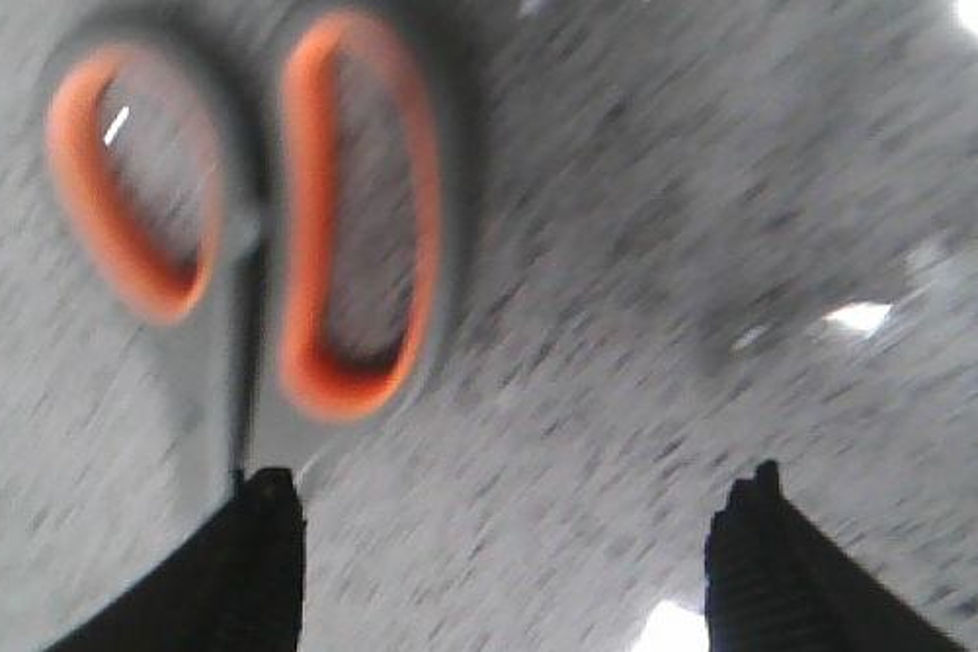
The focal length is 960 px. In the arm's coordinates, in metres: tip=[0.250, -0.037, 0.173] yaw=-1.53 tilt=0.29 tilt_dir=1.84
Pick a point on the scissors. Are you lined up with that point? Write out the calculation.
Scissors: pixel (260, 379)
Spot straight below the gripper: (596, 337)
Gap right in the image ≈ -0.061 m
Gap up in the image ≈ -0.016 m
Image right, in the arm's axes = (cos(yaw), sin(yaw)) = (cos(-1.53), sin(-1.53)) = (0.041, -0.999)
Image up, in the arm's axes = (-sin(yaw), cos(yaw)) = (0.999, 0.041)
Move = gap right × image right + gap up × image up = -0.061 × (0.041, -0.999) + (-0.016) × (0.999, 0.041) = (-0.018, 0.060) m
New position = tip + move = (0.250, -0.037) + (-0.018, 0.060) = (0.232, 0.023) m
Length of the move = √((-0.018)² + 0.060²) = 0.063 m
Lined up (within 0.02 m)? 0.063 ≥ 0.02, so no
